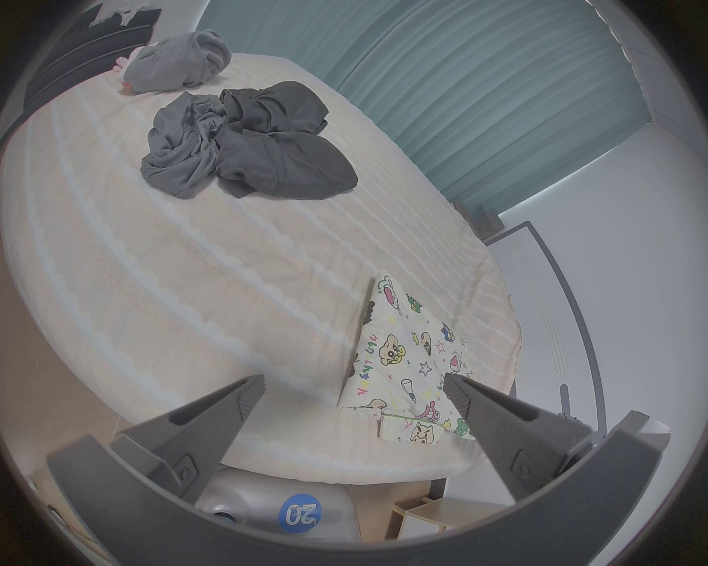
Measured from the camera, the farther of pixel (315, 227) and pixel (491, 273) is pixel (491, 273).
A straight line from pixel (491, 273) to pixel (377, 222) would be 704 millimeters long.
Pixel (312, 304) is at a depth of 253 millimeters.
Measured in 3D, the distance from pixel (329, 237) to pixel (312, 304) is 127 millimeters.
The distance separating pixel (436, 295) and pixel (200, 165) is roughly 547 millimeters.
